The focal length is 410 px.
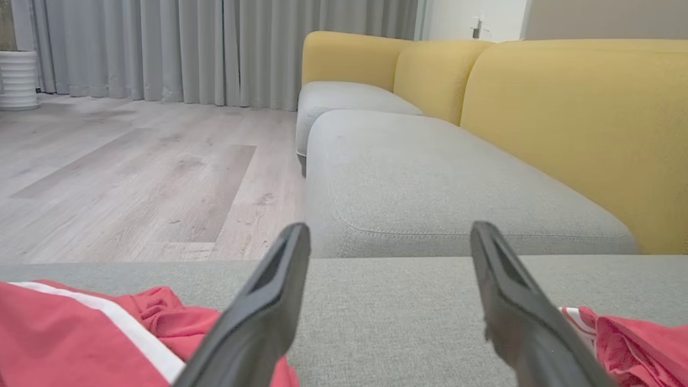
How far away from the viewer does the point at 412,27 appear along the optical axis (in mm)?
3532

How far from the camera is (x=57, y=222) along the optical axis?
4.251 feet

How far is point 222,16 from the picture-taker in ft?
11.040

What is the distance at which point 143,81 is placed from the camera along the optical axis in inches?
136.41

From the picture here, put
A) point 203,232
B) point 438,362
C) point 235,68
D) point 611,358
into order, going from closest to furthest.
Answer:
point 611,358 → point 438,362 → point 203,232 → point 235,68

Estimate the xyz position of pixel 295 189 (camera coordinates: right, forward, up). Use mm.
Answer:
(-199, 1741, 16)

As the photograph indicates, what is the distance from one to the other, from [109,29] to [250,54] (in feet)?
3.444

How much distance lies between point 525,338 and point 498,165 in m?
0.869

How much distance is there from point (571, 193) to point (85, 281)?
31.48 inches

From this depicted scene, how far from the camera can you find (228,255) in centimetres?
117.3

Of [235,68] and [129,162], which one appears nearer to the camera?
[129,162]

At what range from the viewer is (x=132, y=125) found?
2.609m

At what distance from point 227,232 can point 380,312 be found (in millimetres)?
1055

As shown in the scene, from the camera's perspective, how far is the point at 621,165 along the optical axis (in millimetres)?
765

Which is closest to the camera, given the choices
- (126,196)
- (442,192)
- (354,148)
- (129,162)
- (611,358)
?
(611,358)

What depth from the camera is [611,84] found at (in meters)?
0.815

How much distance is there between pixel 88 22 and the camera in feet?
10.769

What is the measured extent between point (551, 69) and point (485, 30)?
1217mm

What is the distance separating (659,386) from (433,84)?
1.873 meters

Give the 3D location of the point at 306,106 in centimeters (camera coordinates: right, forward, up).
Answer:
(-16.4, 186.2, 38.8)

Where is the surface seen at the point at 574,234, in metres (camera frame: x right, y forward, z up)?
(0.377, 0.635, -0.068)

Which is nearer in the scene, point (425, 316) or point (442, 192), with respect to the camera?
point (425, 316)

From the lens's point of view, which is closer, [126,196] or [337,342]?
[337,342]
